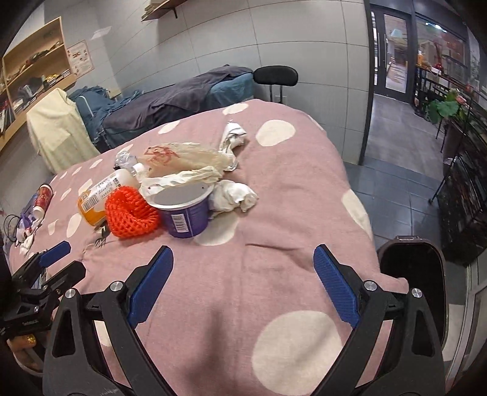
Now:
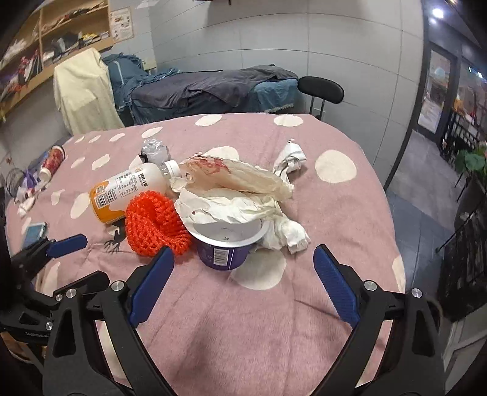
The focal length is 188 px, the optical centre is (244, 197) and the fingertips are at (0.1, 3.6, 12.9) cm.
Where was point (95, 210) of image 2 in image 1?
[84, 216]
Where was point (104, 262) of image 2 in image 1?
[95, 257]
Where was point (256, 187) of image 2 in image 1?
[202, 164]
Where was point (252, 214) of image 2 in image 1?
[190, 176]
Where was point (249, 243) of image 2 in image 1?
[197, 202]
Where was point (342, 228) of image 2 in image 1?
[283, 178]
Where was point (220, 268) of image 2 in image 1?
[185, 235]
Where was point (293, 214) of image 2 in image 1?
[242, 180]
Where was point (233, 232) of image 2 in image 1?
[181, 196]
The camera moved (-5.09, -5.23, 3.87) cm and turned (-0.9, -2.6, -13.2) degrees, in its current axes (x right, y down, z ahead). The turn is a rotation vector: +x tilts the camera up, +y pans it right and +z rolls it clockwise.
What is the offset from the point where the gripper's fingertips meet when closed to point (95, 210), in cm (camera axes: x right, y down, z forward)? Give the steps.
Match in image 1: (84, 216)
Lens distortion: too large to triangulate
Estimated depth ≈ 19.4 cm
Right of the camera ≈ -20.1 cm
Down from the camera ≈ 1.8 cm
From the fingertips = (right, down, depth) - fingertips = (-20.1, 1.8, 19.4) - (0.1, 3.6, 12.9) = (-20.2, -1.8, 6.5) cm
Between the fingers? no
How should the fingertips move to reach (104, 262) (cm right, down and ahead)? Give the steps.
Match in image 1: (95, 257)
Lens distortion: too large to triangulate
Estimated depth ≈ 18.9 cm
Right of the camera ≈ -19.0 cm
Down from the camera ≈ 8.8 cm
From the fingertips = (right, down, depth) - fingertips = (-19.0, 8.8, 18.9) - (0.1, 3.6, 12.9) = (-19.1, 5.2, 6.0) cm
Between the fingers? no
